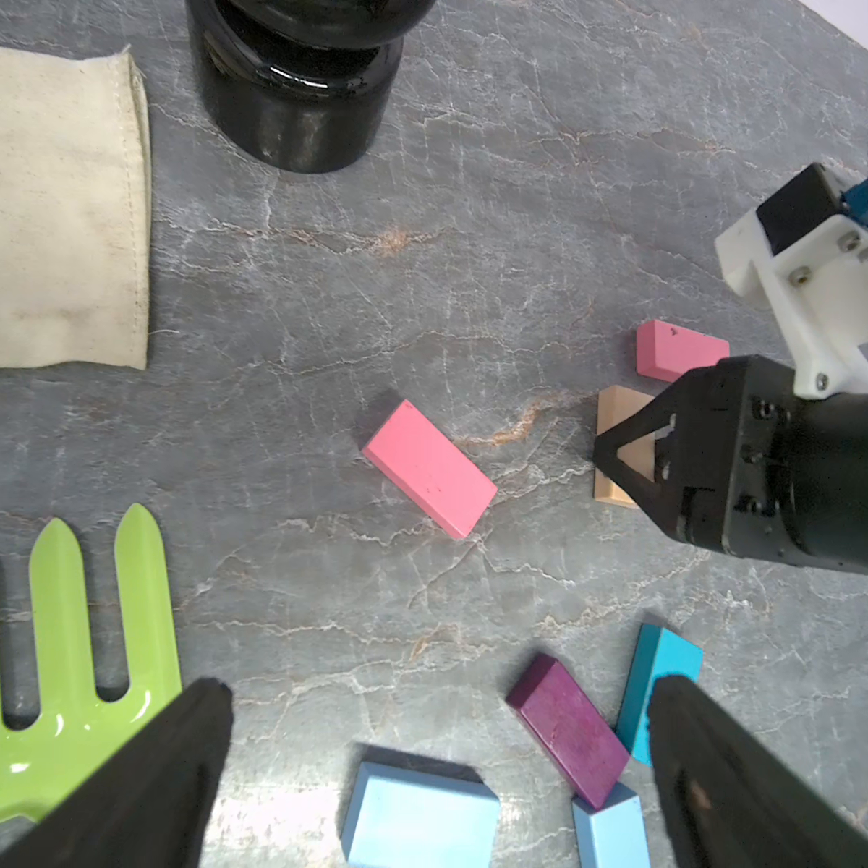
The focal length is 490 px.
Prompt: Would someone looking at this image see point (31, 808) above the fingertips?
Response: No.

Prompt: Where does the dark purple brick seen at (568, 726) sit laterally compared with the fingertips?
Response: 6.5 centimeters to the right.

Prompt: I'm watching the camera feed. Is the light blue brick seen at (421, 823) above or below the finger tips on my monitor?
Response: Below.

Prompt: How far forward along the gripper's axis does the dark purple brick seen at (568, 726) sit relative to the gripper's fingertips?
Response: ~8.0 centimeters.

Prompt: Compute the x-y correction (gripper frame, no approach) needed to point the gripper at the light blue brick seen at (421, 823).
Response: 0.3 centimeters to the left / 13.3 centimeters down.

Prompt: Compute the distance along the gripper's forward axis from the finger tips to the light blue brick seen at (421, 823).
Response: ~4.5 centimeters.

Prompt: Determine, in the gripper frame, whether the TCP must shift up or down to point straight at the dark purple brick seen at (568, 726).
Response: Down.

